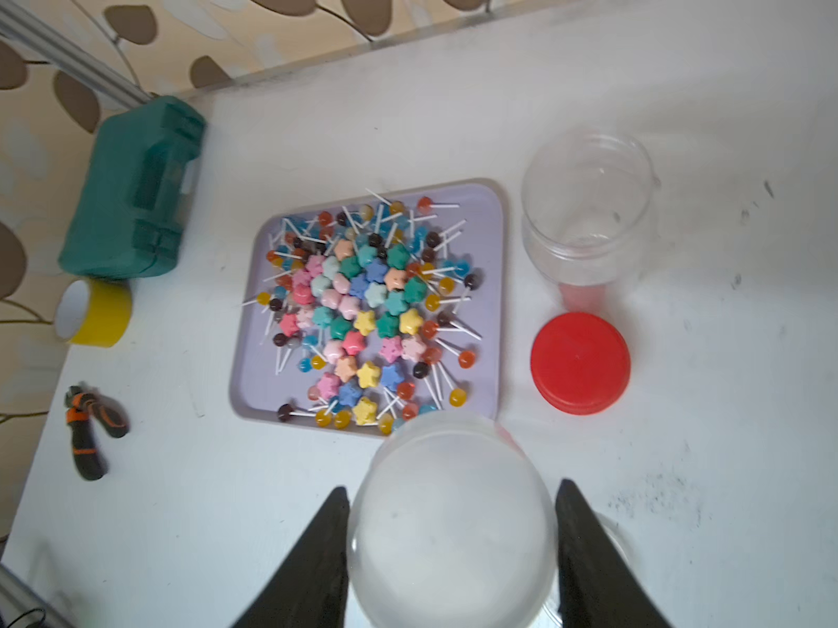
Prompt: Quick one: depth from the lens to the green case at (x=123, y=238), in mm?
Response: 468mm, roughly.

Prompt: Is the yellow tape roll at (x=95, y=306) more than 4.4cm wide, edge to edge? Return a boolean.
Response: true

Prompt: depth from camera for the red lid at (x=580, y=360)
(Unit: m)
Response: 0.249m.

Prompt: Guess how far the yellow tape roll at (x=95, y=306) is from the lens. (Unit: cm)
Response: Roughly 47.9cm from the viewpoint.

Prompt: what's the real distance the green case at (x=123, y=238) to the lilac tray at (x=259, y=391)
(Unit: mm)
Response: Around 293mm, point to point.

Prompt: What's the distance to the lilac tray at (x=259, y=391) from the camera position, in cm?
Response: 38.9cm.

